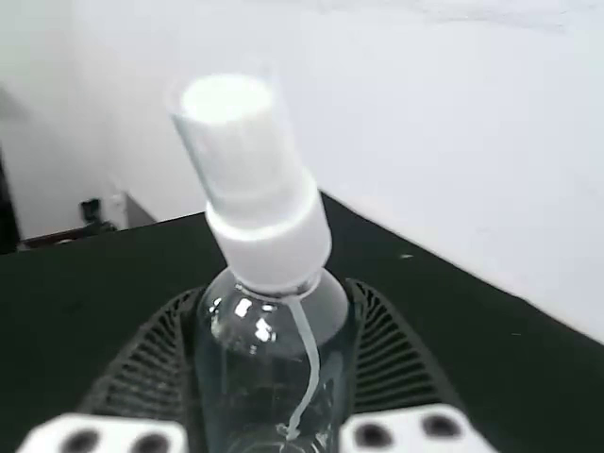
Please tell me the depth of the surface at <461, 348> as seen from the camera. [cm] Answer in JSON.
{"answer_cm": 31.1}
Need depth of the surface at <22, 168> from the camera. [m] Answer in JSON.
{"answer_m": 1.424}
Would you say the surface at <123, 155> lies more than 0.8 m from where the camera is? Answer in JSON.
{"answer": true}
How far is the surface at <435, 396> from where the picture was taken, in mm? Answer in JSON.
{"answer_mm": 84}
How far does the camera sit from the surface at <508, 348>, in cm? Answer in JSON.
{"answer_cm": 31.3}
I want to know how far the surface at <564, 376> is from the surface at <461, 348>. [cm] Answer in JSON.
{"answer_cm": 6.8}
